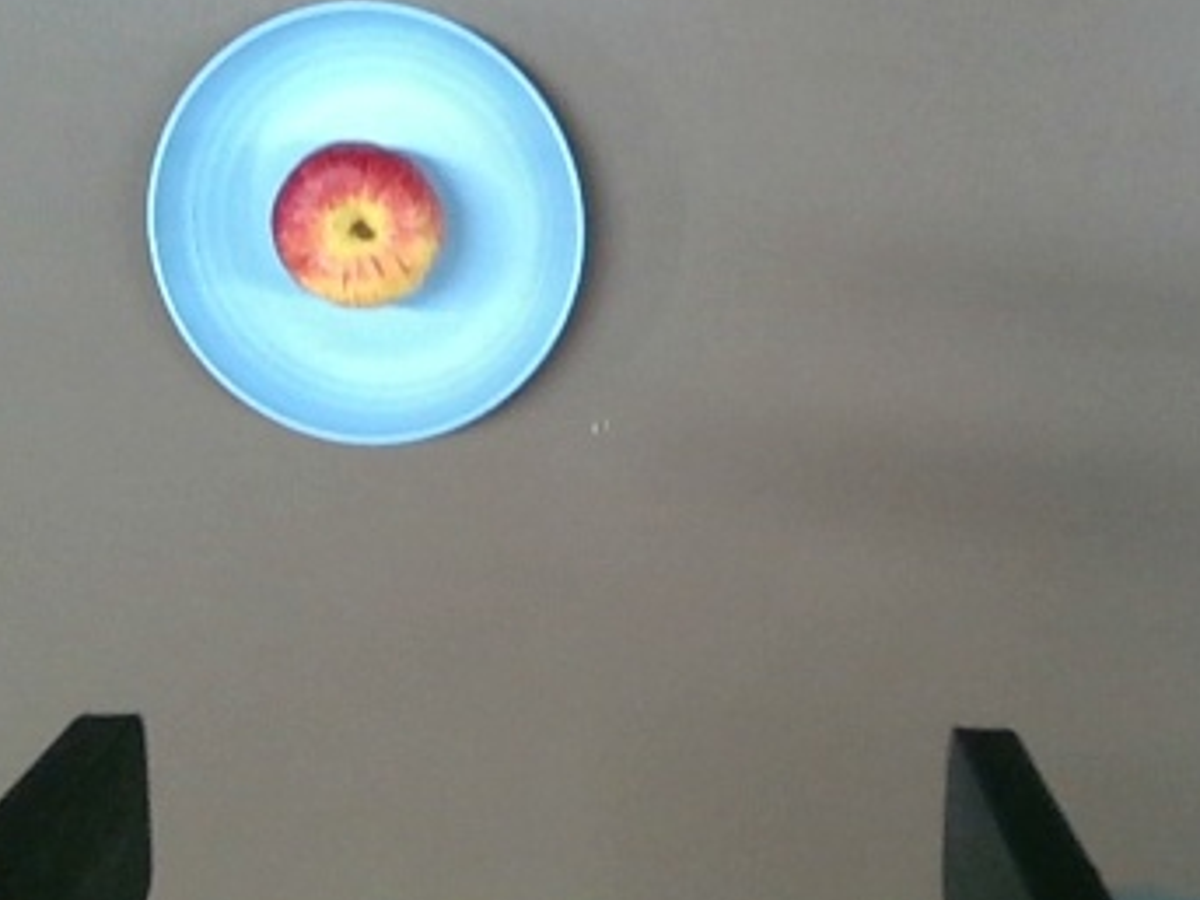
In terms of actual size, which is smaller: the apple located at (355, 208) or the blue plate located at (386, 71)?
the apple

Which direction must the apple be moved, horizontally, to be centred in the photograph?
right

With the wrist camera held in place, toward which side should the blue plate located at (386, 71) be moved to centre it horizontally in the image?
right

To head to the blue plate located at (386, 71), should the apple move down or up in the image?
up

